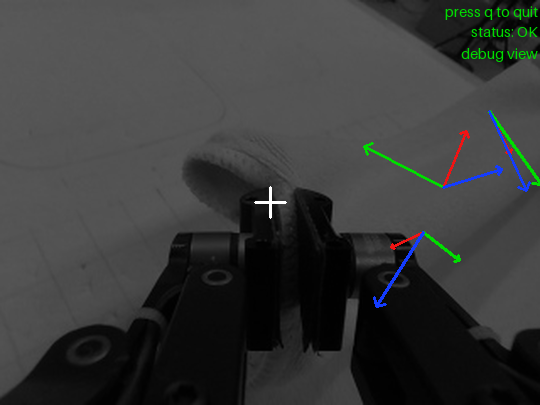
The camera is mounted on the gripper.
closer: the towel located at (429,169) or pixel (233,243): pixel (233,243)
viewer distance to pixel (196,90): 25.3 centimeters
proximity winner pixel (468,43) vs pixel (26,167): pixel (26,167)
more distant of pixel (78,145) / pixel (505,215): pixel (505,215)
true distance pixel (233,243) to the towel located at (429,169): 17.3 centimeters
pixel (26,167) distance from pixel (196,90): 12.5 centimeters
